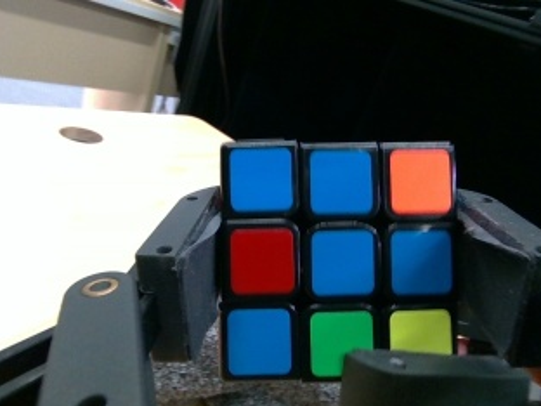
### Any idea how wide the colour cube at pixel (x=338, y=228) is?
I'd estimate 5.8 centimeters.

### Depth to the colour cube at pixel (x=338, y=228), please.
About 9.5 centimeters from the camera.

